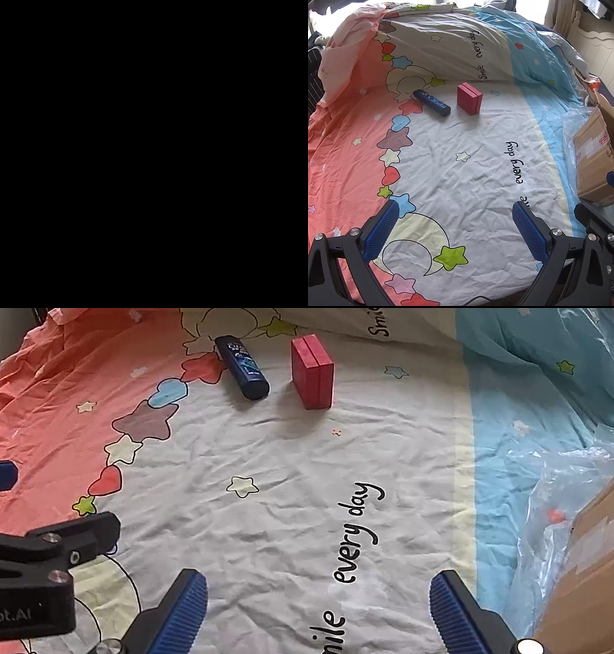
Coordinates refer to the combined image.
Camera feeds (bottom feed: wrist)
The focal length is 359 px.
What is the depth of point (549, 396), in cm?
47.5
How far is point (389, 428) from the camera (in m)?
0.434
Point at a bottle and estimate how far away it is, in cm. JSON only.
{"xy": [242, 367], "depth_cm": 45.2}
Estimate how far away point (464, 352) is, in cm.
51.8
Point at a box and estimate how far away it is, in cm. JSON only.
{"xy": [312, 371], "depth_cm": 40.2}
